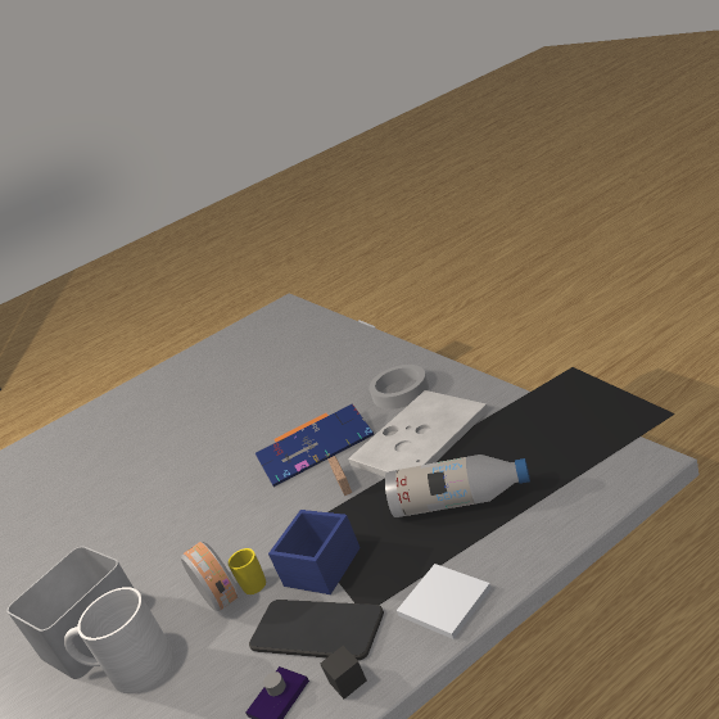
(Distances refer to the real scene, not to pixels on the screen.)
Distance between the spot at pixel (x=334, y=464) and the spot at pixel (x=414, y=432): 13.1 centimeters
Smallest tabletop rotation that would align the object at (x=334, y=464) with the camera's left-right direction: 73°
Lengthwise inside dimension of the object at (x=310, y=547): 7.0 centimeters
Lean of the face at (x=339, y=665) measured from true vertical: 89°
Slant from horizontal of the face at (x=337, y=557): 90°
